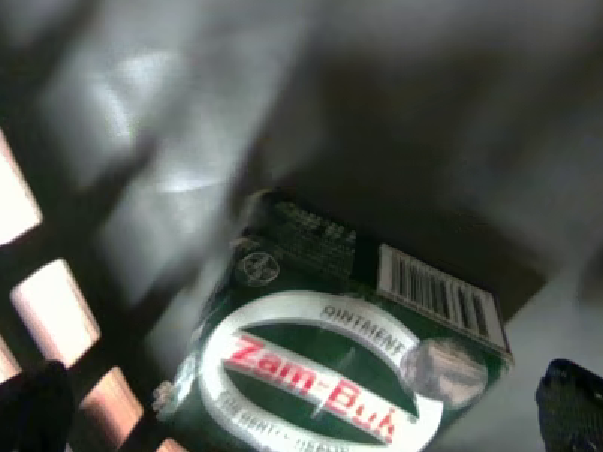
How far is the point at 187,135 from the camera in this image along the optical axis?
114 mm

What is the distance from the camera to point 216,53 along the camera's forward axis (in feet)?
0.341

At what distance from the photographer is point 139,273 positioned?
13.5 cm

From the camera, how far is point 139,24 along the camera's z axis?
0.105m

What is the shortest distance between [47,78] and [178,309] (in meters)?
0.069

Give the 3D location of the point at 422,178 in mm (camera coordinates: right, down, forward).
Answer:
(27, -10, 107)

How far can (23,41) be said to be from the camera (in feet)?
0.350

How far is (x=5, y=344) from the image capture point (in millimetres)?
106

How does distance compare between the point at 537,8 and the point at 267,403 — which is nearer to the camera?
the point at 537,8

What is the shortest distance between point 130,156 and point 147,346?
58mm

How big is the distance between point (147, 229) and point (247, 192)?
0.031 m

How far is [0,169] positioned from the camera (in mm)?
106

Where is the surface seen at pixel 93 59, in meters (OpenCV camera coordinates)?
(-0.048, -0.038, 0.110)

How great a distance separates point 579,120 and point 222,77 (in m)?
0.074

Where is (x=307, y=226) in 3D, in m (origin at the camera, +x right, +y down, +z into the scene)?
(0.001, 0.000, 0.109)

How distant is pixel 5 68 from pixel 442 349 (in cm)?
11.3

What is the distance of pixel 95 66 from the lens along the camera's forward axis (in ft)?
0.363

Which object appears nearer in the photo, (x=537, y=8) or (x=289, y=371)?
(x=537, y=8)

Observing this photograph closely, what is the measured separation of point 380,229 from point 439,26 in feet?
0.150

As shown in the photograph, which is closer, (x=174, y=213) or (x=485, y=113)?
(x=485, y=113)

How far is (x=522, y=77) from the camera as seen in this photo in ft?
0.307
